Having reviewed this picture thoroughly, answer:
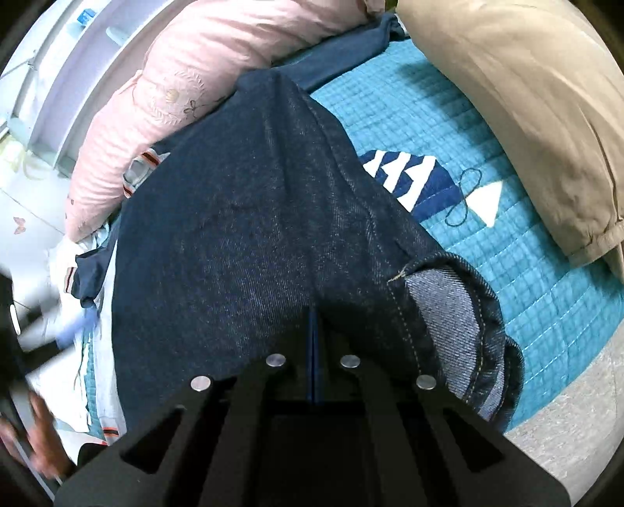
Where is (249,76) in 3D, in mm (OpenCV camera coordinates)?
(-104, -286, 304)

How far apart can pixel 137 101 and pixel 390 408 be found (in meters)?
0.517

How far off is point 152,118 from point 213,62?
0.154 meters

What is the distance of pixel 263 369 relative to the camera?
76 mm

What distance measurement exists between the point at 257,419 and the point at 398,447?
38 mm

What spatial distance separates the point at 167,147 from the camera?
372 millimetres

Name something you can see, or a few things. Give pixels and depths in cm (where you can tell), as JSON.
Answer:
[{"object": "pink pillow", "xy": [187, 78], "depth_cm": 28.4}, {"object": "teal quilted bed cover", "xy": [507, 280]}, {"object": "tan folded garment", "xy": [507, 97]}]

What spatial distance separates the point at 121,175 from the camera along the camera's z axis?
391 mm

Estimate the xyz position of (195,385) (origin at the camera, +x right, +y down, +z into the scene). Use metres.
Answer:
(-0.038, 0.043, 0.063)

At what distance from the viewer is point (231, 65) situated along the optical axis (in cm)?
30.4

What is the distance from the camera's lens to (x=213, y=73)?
30.2 cm

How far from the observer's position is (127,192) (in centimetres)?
41.7

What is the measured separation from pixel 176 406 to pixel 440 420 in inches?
3.03

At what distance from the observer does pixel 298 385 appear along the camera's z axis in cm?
7.3

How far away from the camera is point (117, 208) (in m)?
0.458
